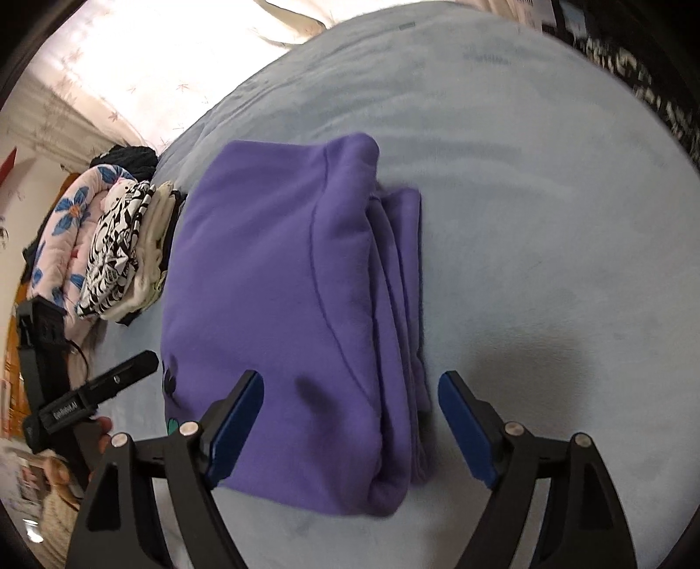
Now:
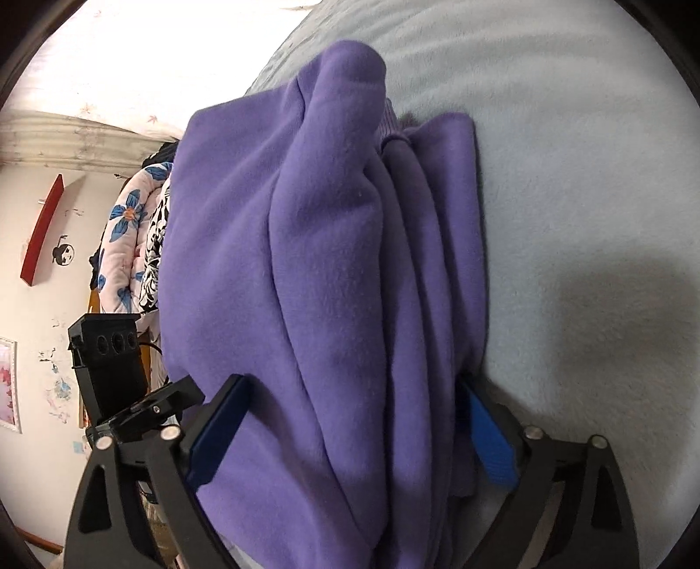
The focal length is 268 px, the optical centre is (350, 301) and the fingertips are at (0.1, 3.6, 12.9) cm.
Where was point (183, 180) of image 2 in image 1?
[220, 193]
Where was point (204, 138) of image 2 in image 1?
[243, 164]
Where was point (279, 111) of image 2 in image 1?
[305, 164]
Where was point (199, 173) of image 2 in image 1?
[234, 189]
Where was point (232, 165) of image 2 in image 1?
[266, 191]
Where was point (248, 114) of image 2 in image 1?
[280, 158]
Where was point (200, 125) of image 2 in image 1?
[237, 152]
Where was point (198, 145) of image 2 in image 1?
[236, 168]
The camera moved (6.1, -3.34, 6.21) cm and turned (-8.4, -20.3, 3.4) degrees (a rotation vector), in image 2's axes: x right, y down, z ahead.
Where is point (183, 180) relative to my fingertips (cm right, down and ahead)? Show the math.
Match in image 1: (220, 193)
Lens distortion: too large to triangulate
Depth: about 14.1 cm
Right of the camera: about -11.3 cm
Down from the camera: about -8.1 cm
Offset = (right, down, depth) - fingertips = (-11.3, -8.1, 14.1) - (0.1, 3.6, 12.9) = (-11.4, -11.7, 1.2) cm
Between the fingers? no
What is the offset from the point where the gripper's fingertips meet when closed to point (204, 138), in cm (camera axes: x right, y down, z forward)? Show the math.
Match in image 1: (243, 164)
Lens distortion: too large to triangulate
Depth: about 13.0 cm
Right of the camera: about -9.4 cm
Down from the camera: about -10.5 cm
Offset = (right, down, depth) - fingertips = (-9.4, -10.5, 13.0) - (0.1, 3.6, 12.9) = (-9.5, -14.1, 0.1) cm
Between the fingers? no
